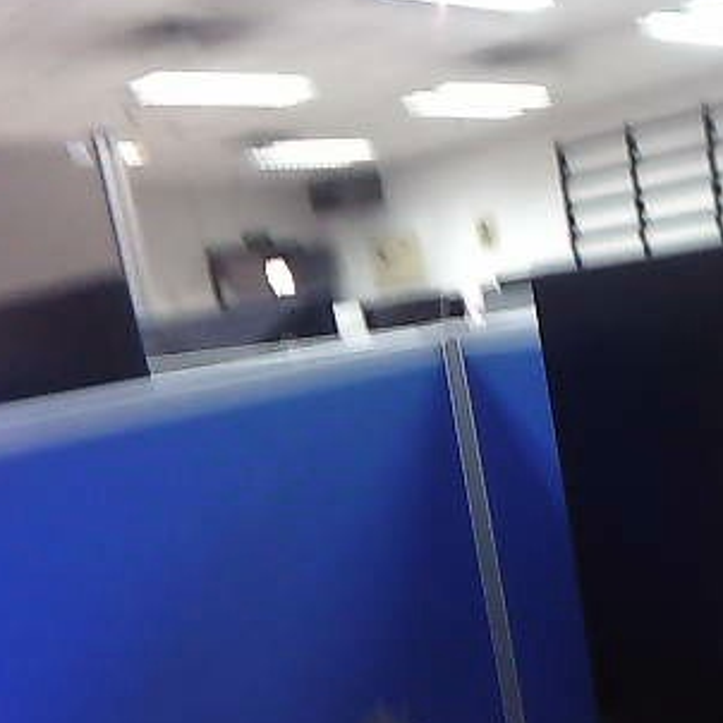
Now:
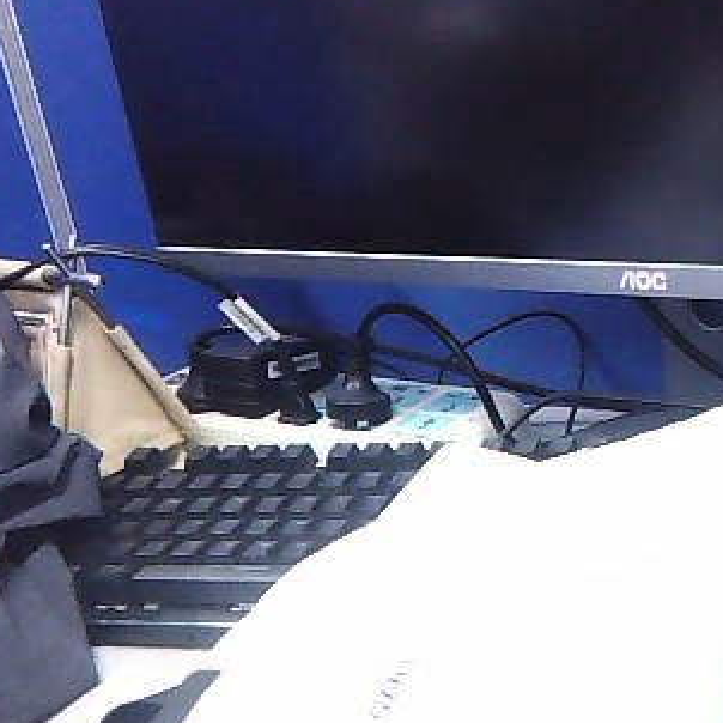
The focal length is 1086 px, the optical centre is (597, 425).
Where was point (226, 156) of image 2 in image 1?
[669, 712]
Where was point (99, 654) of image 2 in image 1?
out of view
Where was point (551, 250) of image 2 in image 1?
out of view
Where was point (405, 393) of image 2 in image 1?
out of view
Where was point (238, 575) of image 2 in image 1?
out of view
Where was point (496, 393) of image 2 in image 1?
out of view
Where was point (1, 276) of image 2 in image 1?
out of view
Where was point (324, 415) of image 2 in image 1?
out of view
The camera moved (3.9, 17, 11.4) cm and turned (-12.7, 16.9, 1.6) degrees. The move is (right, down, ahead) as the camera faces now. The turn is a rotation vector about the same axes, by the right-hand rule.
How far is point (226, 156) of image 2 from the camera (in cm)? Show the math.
Same point in image 1: (669, 712)
Lens distortion: small
Without the rotation = (669, 712) rotated by (12.7, -16.9, -1.6) degrees = (350, 469)
Shift in y = 469 - 156 = 313 px
Pixels from centre = 469 - 425 = 44 px
Depth = (focal length * move down - pixels from centre * move ahead) / shift = (1086 * 17 - 44 * 11.4) / 313 = (18462 - 501.6) / 313 = 17960.4 / 313 = 57.4 cm
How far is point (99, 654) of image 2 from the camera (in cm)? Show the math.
Same point in image 1: out of view, so can't triangulate
Depth: about 50.6 cm
